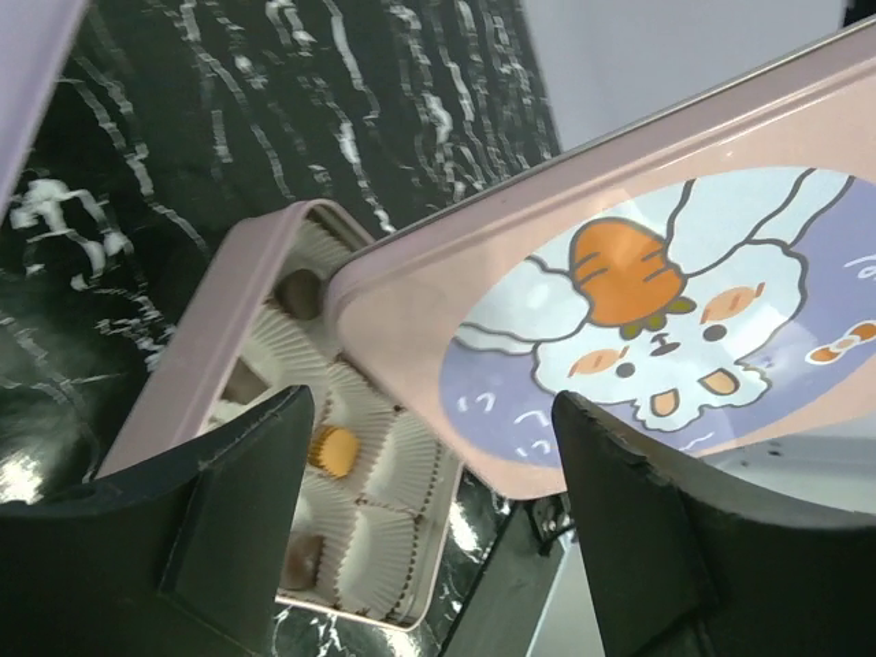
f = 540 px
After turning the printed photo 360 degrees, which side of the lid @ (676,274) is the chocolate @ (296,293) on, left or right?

left

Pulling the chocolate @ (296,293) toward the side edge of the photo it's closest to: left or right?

left

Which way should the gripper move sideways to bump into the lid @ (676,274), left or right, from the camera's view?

right

